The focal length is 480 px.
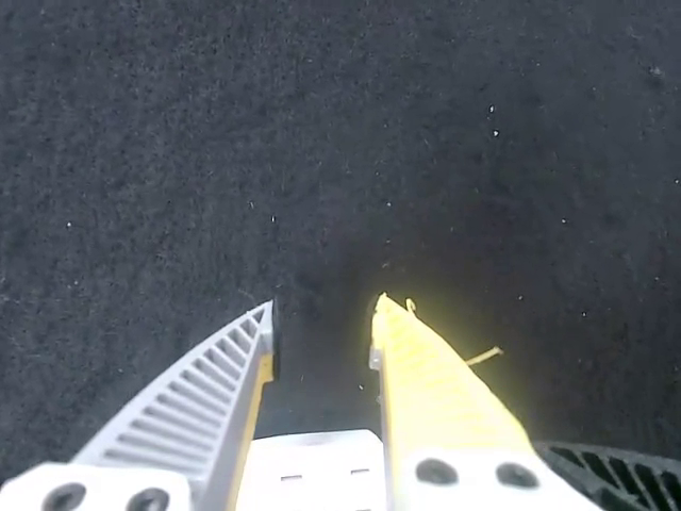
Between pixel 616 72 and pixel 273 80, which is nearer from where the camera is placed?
pixel 273 80

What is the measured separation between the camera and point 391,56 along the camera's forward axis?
7.63 inches

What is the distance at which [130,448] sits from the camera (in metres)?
0.08

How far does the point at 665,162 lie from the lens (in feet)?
0.67

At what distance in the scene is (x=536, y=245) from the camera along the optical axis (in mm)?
191

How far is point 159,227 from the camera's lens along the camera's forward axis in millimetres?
170

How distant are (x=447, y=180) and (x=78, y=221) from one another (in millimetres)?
135

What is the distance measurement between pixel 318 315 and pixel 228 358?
0.07 meters

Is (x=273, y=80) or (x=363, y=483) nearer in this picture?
(x=363, y=483)

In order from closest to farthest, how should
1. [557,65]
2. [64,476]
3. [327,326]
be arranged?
[64,476] < [327,326] < [557,65]

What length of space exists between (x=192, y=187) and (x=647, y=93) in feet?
0.64

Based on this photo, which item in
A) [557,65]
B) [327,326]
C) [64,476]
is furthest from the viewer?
[557,65]

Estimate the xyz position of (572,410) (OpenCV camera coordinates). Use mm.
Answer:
(92, 61, 183)

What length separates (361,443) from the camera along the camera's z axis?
6.23 inches

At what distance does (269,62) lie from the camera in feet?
0.61

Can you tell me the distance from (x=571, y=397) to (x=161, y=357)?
0.497 feet

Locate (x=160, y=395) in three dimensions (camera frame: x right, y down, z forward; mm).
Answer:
(-31, 27, 91)

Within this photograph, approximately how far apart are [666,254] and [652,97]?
6.9 cm

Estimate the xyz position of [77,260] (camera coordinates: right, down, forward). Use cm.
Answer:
(-8.5, 0.4, 16.5)

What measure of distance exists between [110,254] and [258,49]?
94 millimetres

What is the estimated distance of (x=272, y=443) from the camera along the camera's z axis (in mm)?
158

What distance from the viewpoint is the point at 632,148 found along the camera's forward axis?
20.4 cm

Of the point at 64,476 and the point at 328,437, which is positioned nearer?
the point at 64,476
